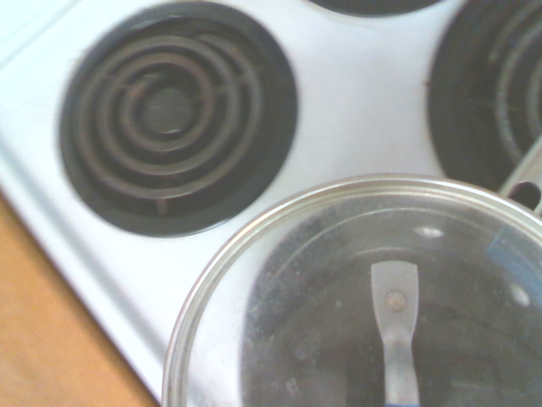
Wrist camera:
> Measure pixel (377, 131) to pixel (20, 388), straight line. In millimeters, please. No need to be exact. Say it as you would aloud.
three hundred two millimetres
> Would you say pixel (446, 139) lies more than 700 millimetres from where the camera is? True or false?
false
> Let me know the depth of pixel (20, 388). In millimeters, please. No need to be exact. Say it as you would aloud.
three hundred forty-eight millimetres
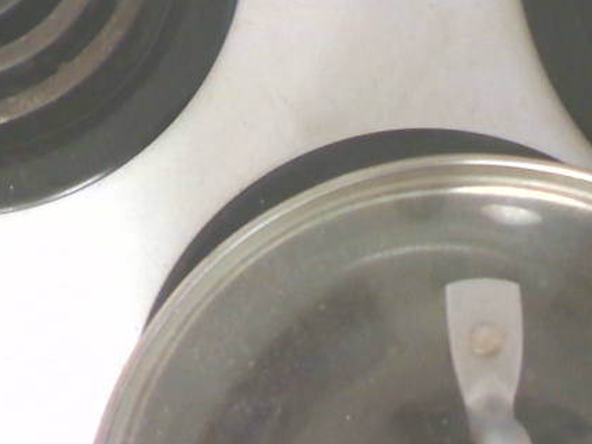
> Measure pixel (333, 119) to the burner @ (2, 38), straight line. In millimeters, please. No need to be exact. Say it as you would aloud.
one hundred fourteen millimetres
> Would you say pixel (574, 39) lies more than 100 millimetres from where the camera is? True or false?
true
> Let me know the depth of the burner @ (2, 38). In millimeters, please. No need to be exact. Say it as you would aloud.
two hundred eighty-six millimetres
